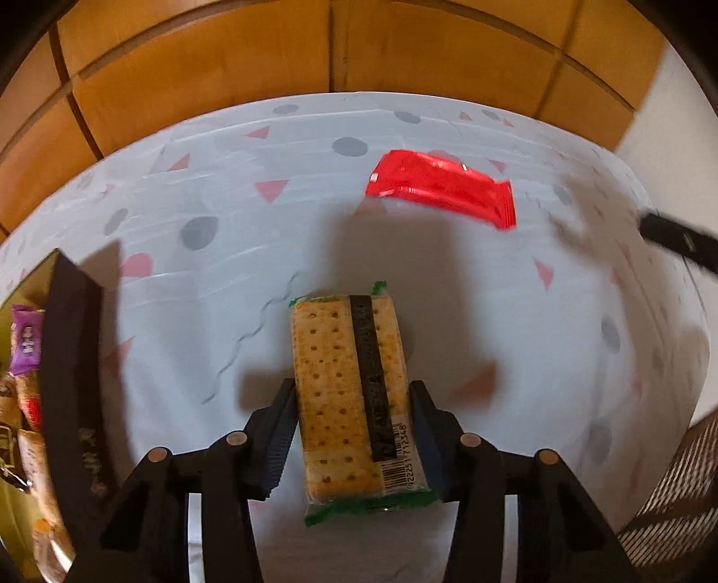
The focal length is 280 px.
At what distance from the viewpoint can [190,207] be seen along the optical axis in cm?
16.8

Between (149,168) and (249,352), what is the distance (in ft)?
0.775

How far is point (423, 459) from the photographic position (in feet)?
0.270

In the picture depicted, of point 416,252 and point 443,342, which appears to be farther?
point 416,252

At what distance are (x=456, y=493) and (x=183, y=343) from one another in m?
0.140

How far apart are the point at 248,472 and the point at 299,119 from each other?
29.1cm

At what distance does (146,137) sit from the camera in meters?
0.249

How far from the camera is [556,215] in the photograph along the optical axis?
0.198 metres

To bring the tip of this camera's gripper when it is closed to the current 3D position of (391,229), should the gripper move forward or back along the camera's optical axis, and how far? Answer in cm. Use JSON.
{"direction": "forward", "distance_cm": 3.5}

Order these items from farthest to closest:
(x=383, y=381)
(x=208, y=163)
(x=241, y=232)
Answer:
(x=208, y=163)
(x=241, y=232)
(x=383, y=381)

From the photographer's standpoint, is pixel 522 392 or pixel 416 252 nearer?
pixel 522 392

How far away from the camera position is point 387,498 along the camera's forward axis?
87 millimetres

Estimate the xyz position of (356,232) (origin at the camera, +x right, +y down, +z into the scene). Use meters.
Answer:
(0.002, -0.049, 0.162)

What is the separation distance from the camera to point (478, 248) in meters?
0.166

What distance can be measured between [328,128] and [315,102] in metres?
0.078

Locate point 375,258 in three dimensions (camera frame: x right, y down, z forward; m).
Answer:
(0.013, -0.031, 0.155)

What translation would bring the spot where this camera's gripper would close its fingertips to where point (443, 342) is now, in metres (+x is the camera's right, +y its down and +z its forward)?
(0.046, -0.020, 0.005)

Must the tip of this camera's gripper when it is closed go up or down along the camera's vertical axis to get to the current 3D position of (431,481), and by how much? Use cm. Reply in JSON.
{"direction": "down", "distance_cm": 1.9}

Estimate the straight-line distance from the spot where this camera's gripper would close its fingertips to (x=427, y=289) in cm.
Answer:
6.6

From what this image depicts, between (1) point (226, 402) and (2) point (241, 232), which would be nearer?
(1) point (226, 402)

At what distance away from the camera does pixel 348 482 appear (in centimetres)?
8.9

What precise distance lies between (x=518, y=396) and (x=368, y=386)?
0.086m

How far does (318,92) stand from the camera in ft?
0.932

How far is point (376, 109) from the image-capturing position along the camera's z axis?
0.243 metres

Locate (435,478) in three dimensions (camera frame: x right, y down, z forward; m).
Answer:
(0.025, 0.050, 0.071)

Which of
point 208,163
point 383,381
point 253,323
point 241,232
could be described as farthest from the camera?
point 208,163

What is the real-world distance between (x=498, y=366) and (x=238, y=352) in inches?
5.29
